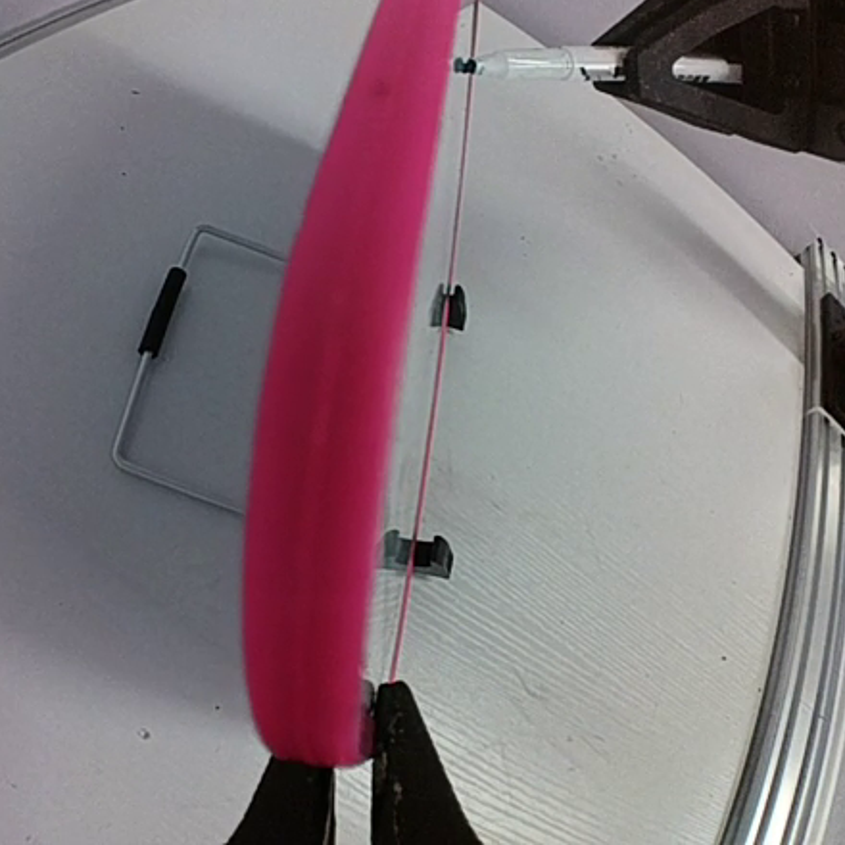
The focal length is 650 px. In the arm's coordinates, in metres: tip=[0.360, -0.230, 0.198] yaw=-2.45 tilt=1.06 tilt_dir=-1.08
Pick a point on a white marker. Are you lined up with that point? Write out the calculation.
White marker: at (588, 62)
Going straight down, the gripper lands at: (211, 727)
Gap right in the picture ~ 0.053 m
Gap up in the picture ~ 0.152 m
Picture right, in the arm's axes = (cos(yaw), sin(yaw)) = (cos(-2.45), sin(-2.45)) = (-0.770, -0.638)
Picture up, in the arm's axes = (-sin(yaw), cos(yaw)) = (0.638, -0.770)
Move = gap right * picture right + gap up * picture up = 0.053 * (-0.770, -0.638) + 0.152 * (0.638, -0.770) = (0.056, -0.151) m
Goal = tip + move = (0.360, -0.230) + (0.056, -0.151) = (0.416, -0.381) m
Length of the move = sqrt(0.056**2 + (-0.151)**2) = 0.161 m
Lined up (within 0.02 m)? 0.161 >= 0.02, so no
